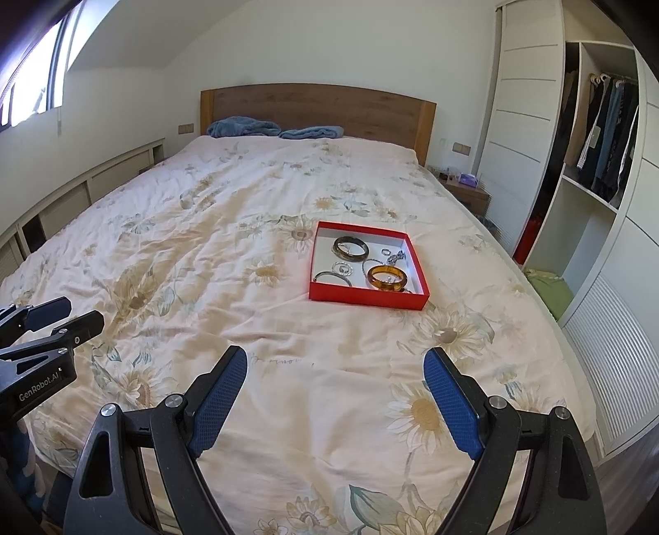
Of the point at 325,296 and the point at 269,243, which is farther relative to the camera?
the point at 269,243

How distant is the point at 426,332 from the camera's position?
1.278ft

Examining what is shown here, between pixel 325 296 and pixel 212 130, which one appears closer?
pixel 325 296

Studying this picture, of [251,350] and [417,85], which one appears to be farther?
[417,85]

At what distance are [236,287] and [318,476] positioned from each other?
335 millimetres

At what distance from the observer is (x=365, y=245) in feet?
1.826

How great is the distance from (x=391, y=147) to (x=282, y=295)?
4.742 feet

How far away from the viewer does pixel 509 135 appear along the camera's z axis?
1302 millimetres

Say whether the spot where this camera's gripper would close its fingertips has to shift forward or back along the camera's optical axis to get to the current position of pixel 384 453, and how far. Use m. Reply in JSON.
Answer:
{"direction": "forward", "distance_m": 0.091}

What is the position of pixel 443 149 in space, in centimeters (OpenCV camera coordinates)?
(90.8, -110.8, 179.4)

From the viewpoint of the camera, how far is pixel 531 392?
279 mm

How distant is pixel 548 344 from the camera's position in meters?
0.354

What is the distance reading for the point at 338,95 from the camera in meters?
1.529

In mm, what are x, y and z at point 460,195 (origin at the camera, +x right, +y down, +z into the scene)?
(918, -632, 1642)

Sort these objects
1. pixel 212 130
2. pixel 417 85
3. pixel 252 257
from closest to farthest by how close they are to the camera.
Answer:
pixel 252 257
pixel 212 130
pixel 417 85

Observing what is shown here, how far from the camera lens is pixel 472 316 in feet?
1.360

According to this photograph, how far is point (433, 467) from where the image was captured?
0.652ft

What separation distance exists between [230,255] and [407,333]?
1.232ft

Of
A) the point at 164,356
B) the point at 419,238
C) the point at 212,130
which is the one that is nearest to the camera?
the point at 164,356

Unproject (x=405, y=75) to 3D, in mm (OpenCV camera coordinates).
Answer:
(536, -1572, 1418)

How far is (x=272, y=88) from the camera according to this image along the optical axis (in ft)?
4.871

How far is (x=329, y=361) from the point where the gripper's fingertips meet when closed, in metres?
0.211

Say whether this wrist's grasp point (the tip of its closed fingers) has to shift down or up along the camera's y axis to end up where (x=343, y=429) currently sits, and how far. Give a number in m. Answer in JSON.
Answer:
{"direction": "down", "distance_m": 0.129}

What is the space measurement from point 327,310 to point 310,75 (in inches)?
75.46

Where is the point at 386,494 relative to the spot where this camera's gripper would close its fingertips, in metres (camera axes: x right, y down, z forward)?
(0.049, 0.171, 0.049)

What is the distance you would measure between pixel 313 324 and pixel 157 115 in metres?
2.433

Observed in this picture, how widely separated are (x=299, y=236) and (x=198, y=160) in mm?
1070
